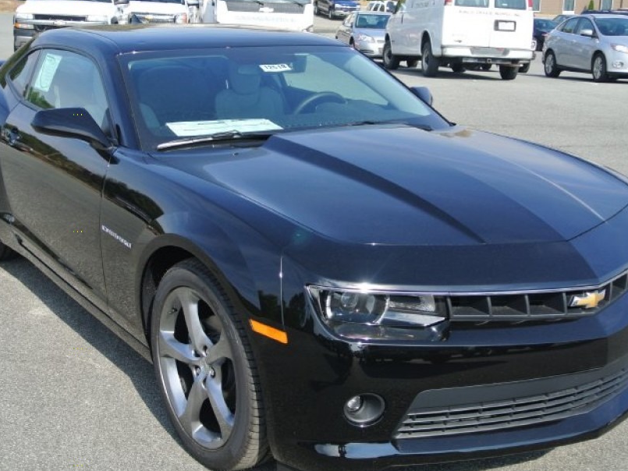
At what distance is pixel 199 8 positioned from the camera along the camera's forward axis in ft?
79.2

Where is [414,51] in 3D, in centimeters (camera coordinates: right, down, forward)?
(238, -435, 2191)

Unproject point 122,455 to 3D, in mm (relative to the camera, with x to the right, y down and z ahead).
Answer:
(-725, 830, 3476)

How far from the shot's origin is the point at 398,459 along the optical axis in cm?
287

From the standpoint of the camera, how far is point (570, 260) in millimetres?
3010

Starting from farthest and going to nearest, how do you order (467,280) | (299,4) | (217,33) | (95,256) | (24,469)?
(299,4) > (217,33) > (95,256) > (24,469) > (467,280)

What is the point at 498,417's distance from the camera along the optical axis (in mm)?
2933

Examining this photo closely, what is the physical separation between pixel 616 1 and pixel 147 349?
82637mm

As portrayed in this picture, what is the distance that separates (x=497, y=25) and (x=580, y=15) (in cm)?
307

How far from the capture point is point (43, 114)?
13.7 ft

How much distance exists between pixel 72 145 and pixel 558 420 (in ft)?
8.27

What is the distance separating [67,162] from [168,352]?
124 centimetres

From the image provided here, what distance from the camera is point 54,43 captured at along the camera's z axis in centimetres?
510

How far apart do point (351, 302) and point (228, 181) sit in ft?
2.85

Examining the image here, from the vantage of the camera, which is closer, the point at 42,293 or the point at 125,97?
the point at 125,97

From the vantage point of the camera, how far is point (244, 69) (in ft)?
14.7

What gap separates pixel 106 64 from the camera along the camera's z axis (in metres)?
4.34

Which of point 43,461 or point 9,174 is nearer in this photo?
point 43,461

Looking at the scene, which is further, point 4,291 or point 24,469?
point 4,291

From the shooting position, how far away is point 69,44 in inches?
192

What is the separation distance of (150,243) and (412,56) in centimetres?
1945

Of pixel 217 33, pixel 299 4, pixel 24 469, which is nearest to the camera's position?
pixel 24 469

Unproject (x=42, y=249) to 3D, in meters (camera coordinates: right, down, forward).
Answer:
(-1.40, 0.07, 4.77)
